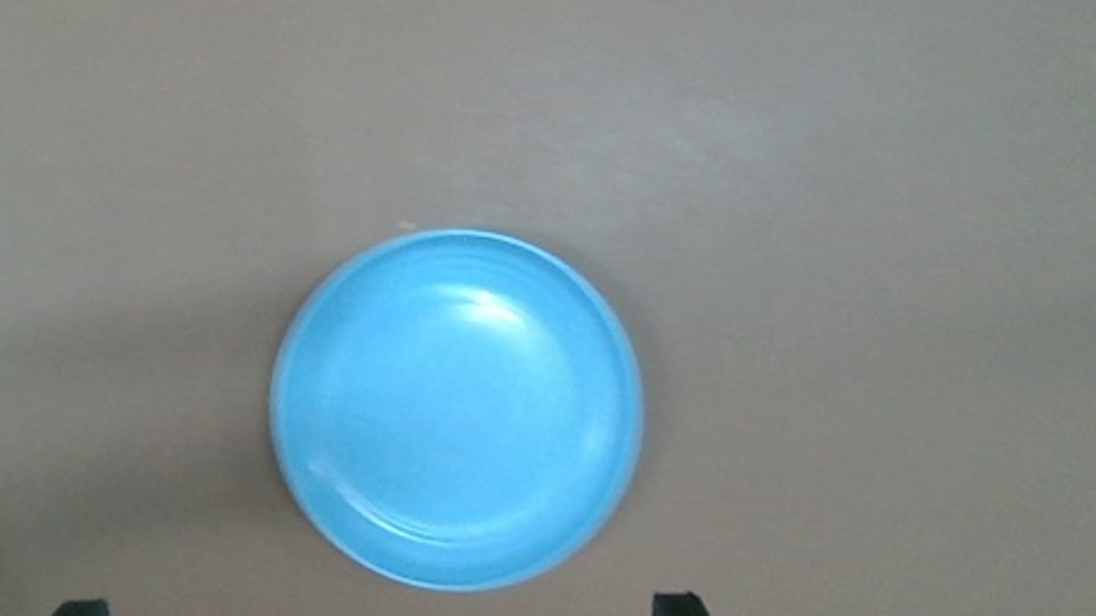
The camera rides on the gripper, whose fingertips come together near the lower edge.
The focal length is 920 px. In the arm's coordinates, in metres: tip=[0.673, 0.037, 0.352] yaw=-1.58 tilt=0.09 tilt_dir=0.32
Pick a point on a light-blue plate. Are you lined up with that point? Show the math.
Light-blue plate: pixel (455, 399)
Going straight down, the gripper lands at: (437, 365)
Error right in the image ≈ 0.009 m
Error up in the image ≈ -0.019 m
Image right, in the arm's axes = (cos(yaw), sin(yaw)) = (cos(-1.58), sin(-1.58)) = (-0.009, -1.000)
Image up, in the arm's axes = (-sin(yaw), cos(yaw)) = (1.000, -0.009)
Move = error right * image right + error up * image up = 0.009 * (-0.009, -1.000) + (-0.019) * (1.000, -0.009) = (-0.019, -0.009) m
Target = tip + move = (0.673, 0.037) + (-0.019, -0.009) = (0.654, 0.028) m
Length of the move = sqrt((-0.019)^2 + (-0.009)^2) = 0.021 m
Lined up (within 0.02 m)? 0.021 >= 0.02, so no
